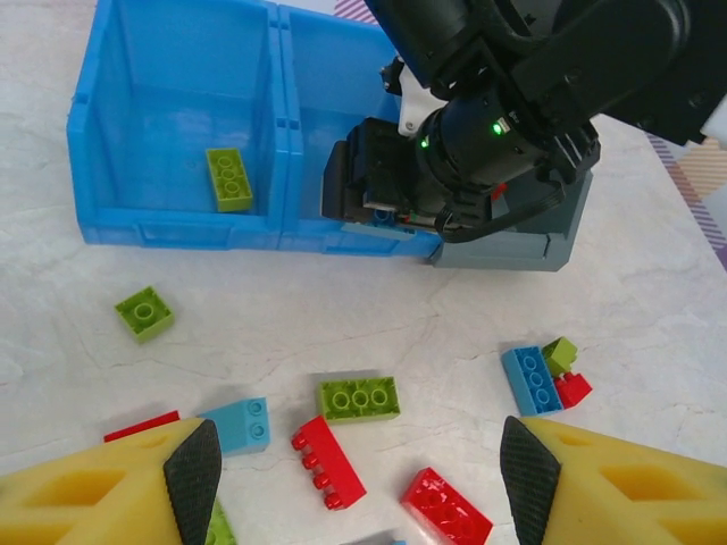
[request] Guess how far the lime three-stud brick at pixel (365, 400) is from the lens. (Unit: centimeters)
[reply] Estimated at 35.8 centimeters.
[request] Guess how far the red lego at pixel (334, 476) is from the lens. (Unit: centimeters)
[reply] Estimated at 31.1 centimeters.
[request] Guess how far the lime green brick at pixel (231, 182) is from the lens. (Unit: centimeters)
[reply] Estimated at 41.7 centimeters.
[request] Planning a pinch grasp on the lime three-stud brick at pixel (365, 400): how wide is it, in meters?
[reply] Approximately 0.033 meters.
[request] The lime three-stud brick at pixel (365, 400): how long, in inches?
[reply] Approximately 2.5 inches.
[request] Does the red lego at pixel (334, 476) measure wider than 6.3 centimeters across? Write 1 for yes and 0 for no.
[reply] 0
